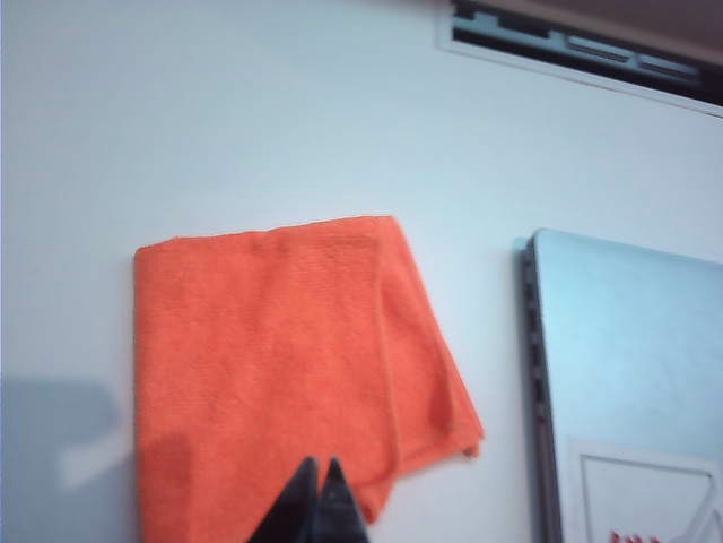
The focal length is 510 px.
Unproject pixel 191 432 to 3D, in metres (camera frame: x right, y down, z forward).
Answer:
(-0.084, 0.075, 0.241)

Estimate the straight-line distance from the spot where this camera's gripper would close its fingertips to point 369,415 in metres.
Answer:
0.17

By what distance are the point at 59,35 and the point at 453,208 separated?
0.984 ft

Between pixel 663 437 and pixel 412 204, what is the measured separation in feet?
0.66

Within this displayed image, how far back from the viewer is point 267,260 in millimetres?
285

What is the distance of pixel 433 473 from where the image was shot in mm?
268

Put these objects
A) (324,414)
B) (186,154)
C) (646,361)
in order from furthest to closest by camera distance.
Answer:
(186,154), (646,361), (324,414)

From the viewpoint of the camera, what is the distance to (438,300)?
0.32 metres

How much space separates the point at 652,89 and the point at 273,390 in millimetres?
439

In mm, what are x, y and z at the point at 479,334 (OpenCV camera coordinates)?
(66, 38, 313)

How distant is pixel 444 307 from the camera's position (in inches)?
12.47

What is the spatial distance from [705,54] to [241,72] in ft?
1.53

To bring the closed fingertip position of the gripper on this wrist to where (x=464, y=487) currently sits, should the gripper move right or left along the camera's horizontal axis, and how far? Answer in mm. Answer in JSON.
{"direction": "right", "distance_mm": 58}

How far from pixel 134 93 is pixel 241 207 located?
114mm

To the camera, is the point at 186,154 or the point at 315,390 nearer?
the point at 315,390

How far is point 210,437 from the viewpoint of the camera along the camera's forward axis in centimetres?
24.3

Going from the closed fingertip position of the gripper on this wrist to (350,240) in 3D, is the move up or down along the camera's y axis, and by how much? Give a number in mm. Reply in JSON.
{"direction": "up", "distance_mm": 56}

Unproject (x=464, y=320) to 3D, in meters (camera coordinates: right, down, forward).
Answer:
(0.058, 0.029, 0.315)

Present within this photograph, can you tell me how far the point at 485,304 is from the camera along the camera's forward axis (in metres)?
0.32

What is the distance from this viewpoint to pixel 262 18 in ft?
1.34

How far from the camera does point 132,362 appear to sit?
10.35 inches

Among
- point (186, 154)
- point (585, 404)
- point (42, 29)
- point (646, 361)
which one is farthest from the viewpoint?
point (42, 29)

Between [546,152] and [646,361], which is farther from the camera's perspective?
[546,152]

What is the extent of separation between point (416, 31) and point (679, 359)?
327mm

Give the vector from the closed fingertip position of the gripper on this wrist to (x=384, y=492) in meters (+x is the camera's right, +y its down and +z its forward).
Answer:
(0.016, 0.066, 0.149)

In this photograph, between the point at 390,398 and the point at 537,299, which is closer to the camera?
the point at 390,398

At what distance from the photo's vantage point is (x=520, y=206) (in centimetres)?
37.1
